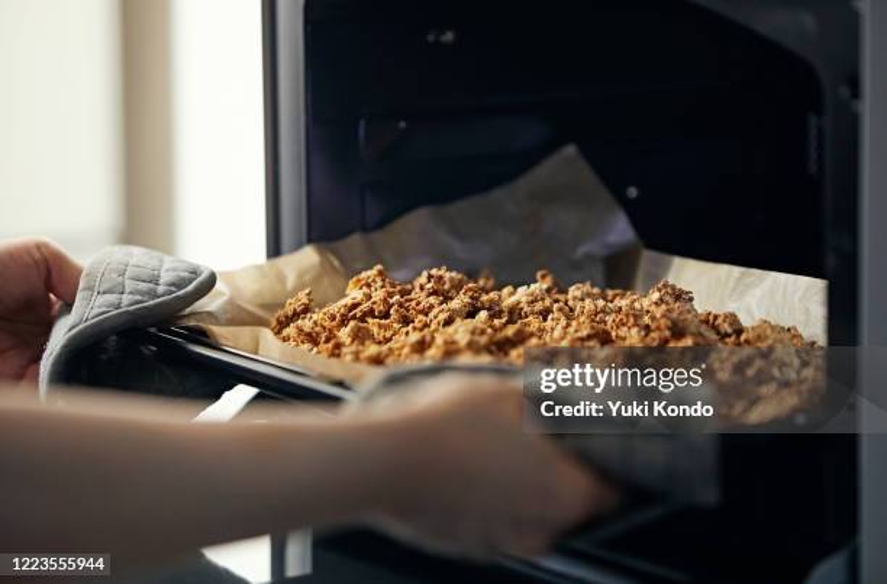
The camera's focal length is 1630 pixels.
Which lies at a shorter distance from the camera: the parchment paper at [507, 249] or the gray quilted oven mitt at [121, 302]?
The gray quilted oven mitt

Which lies at a shorter distance from the camera: the point at [136, 334] or the point at [751, 442]?
The point at [751, 442]

Quick one: depth of the point at [816, 449]?
66.3 cm

I'd like the distance from the camera to the point at [744, 474].
64.8 cm

